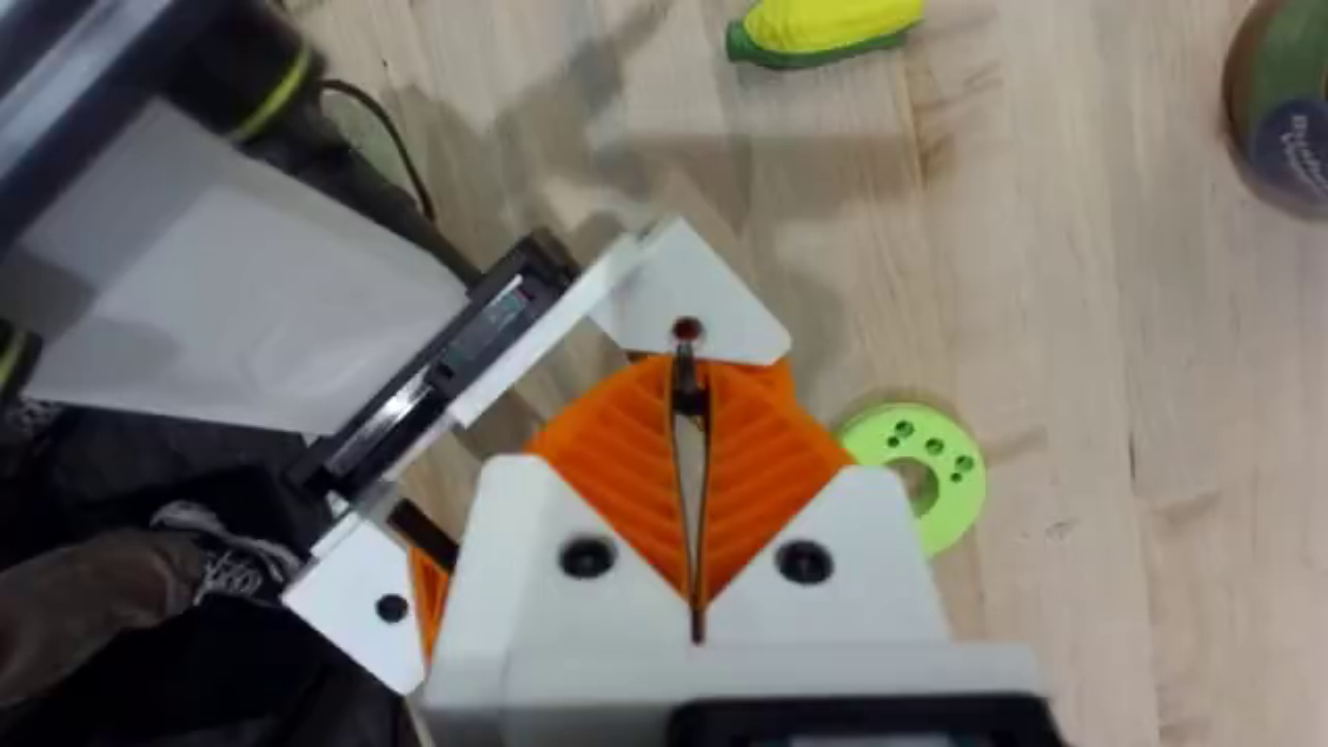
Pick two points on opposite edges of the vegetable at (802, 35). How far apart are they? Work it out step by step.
Actual size ≈ 8.3 cm
Opposite edges: (727, 35), (903, 35)
Size in the image = 903 - 727 = 176 px
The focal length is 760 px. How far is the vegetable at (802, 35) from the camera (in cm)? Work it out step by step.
Depth = focal length × actual size / size in the image = 760 × 8.3 / 176 = 35.8 cm
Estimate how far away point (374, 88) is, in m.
0.38
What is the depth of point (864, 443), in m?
0.40
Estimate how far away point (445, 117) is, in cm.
38.1
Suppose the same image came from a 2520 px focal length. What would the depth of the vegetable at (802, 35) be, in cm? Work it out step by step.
Depth = focal length × actual size / size in the image = 2520 × 8.3 / 176 = 118.8 cm
